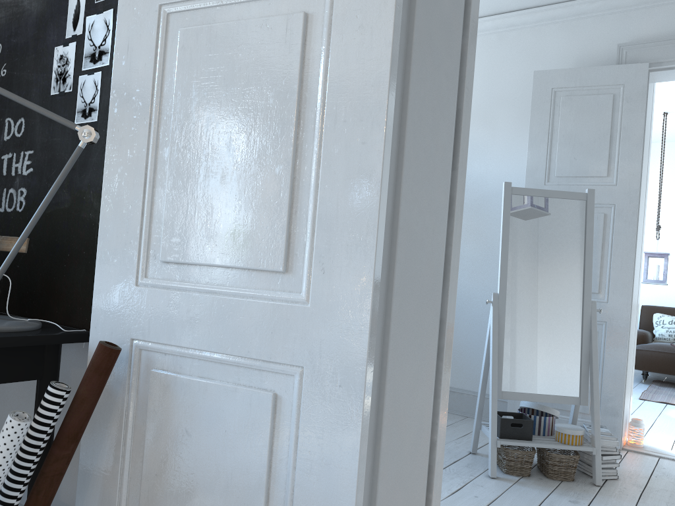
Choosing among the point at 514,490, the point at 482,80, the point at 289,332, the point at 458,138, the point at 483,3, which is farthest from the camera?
the point at 482,80

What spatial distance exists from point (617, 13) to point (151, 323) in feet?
12.2

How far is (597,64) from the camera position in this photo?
3.77 m

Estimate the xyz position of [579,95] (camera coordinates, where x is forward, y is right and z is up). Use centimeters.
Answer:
(368, 152, 106)

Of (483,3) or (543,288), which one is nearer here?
(543,288)

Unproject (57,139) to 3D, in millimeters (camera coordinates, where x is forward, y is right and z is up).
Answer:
(1637, -786, 349)

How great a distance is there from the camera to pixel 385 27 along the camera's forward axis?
102 centimetres

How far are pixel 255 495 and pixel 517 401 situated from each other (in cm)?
299

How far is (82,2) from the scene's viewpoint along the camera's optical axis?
1604mm

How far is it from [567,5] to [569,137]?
2.92ft

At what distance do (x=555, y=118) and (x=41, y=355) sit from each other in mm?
3371

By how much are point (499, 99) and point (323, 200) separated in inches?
135

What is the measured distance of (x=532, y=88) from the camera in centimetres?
380

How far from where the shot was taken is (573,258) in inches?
122

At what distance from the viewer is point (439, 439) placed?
1.29 m

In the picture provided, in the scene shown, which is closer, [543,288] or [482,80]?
[543,288]

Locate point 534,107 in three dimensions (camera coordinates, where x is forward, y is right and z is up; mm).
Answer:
(3789, 1280, 1012)

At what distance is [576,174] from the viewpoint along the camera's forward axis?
12.0 ft

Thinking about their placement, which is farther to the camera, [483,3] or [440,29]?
[483,3]

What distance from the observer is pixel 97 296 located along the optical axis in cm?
129

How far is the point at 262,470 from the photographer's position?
3.58 feet

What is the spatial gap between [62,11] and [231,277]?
107cm

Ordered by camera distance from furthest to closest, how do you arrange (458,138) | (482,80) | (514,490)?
(482,80)
(514,490)
(458,138)
